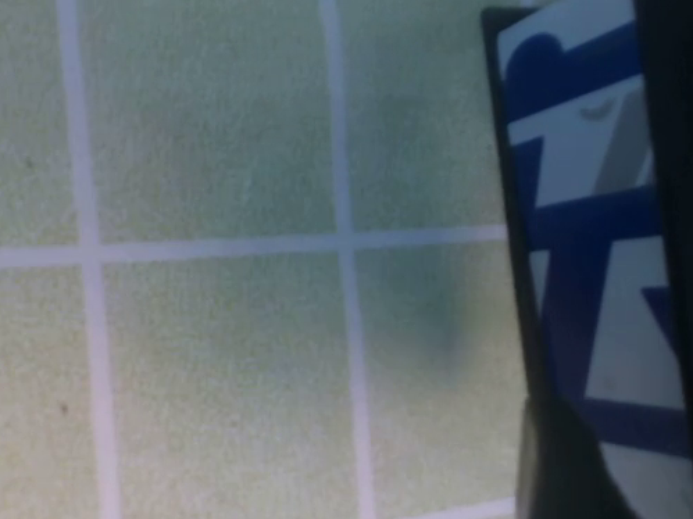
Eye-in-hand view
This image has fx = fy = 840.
Question: How far is pixel (x=540, y=206) from me, looking through this camera in inches?
Answer: Roughly 5.6 inches.

Question: quick check: pixel (x=196, y=450) or pixel (x=449, y=117) closer to cam?
Answer: Pixel (x=196, y=450) is closer.

Question: Tell me the distance from the viewpoint to pixel (x=278, y=385). (Unit: inches)
Answer: That's 5.2 inches.

